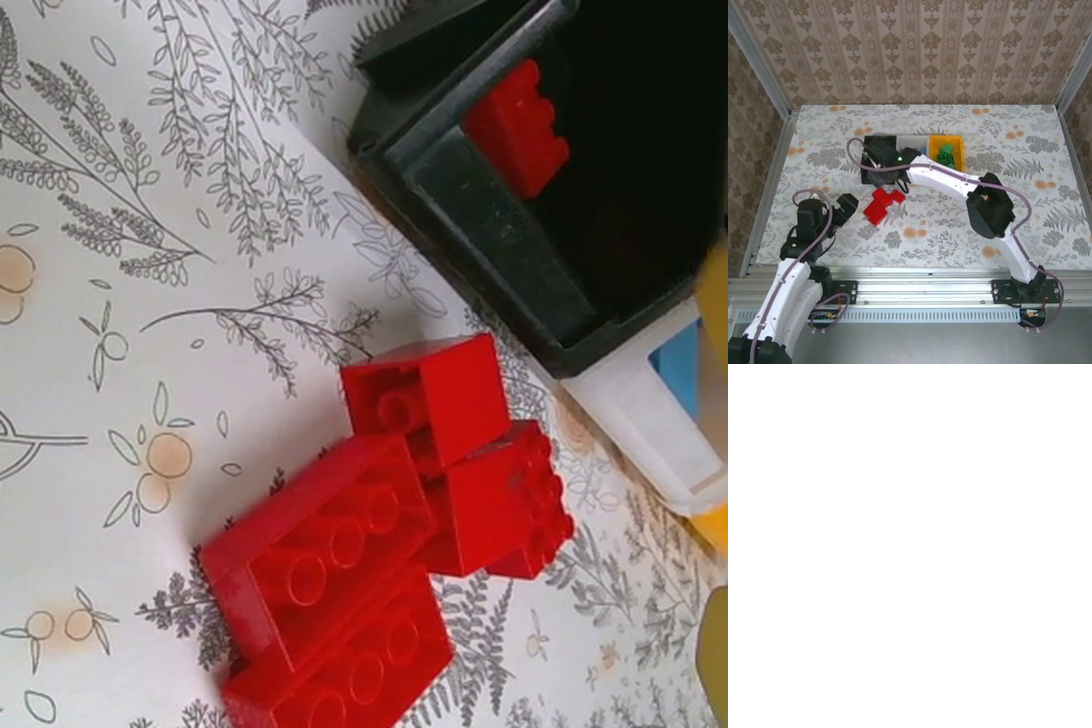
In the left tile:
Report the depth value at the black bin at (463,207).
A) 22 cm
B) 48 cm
A
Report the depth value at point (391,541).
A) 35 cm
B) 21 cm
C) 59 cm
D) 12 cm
B
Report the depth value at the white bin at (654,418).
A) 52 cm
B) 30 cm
B
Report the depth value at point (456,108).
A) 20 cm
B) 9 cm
A
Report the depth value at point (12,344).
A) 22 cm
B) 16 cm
B
